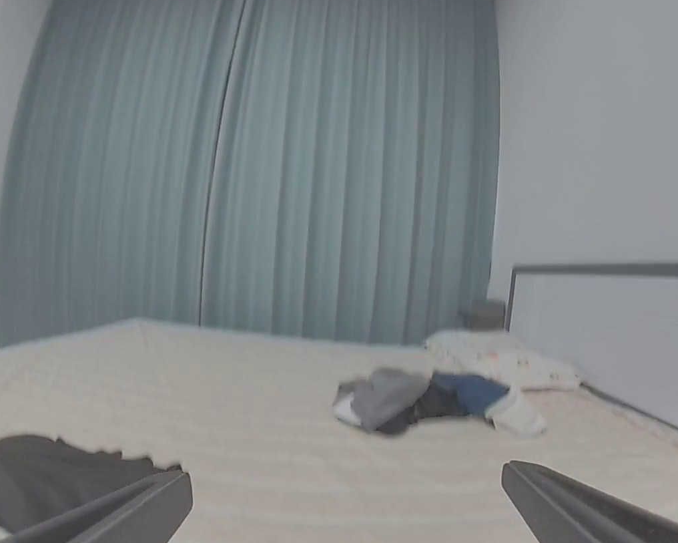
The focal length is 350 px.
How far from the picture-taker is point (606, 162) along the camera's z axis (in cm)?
104.9

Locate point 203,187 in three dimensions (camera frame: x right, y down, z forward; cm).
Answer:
(-77.3, -48.8, 189.2)

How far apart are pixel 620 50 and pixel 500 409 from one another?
51.85 inches

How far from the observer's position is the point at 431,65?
6.416 ft

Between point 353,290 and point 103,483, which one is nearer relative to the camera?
point 103,483

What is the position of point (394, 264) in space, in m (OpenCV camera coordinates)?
(0.320, -0.039, 1.975)

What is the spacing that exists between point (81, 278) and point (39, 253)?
38.3cm

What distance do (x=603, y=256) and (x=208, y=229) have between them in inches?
74.25

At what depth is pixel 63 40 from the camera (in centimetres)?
177.4

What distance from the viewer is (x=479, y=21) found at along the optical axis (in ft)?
6.45

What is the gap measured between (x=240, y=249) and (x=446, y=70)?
1.66 meters

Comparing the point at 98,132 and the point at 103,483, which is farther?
the point at 98,132

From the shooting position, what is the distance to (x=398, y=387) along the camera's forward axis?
2.313ft

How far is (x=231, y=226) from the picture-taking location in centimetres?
191.5

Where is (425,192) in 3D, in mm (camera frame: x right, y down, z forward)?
(501, -460, 1970)

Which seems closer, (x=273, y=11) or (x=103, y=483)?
(x=103, y=483)

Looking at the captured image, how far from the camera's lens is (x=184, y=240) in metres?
1.89

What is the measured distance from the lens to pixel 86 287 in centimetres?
183.7

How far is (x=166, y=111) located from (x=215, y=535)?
2175mm

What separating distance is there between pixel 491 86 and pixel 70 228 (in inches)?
109.19

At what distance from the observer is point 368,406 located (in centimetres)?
67.2
